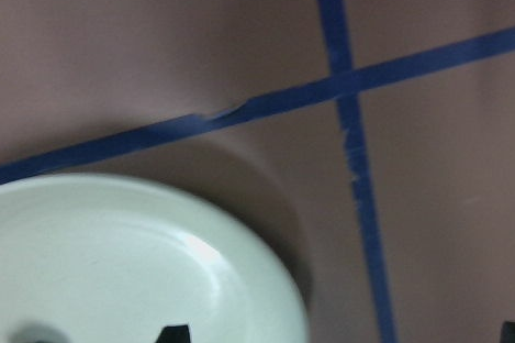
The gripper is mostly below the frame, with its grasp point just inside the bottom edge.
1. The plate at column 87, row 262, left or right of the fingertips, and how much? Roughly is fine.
5 inches to the left.
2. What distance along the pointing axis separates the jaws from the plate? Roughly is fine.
Around 3 inches.
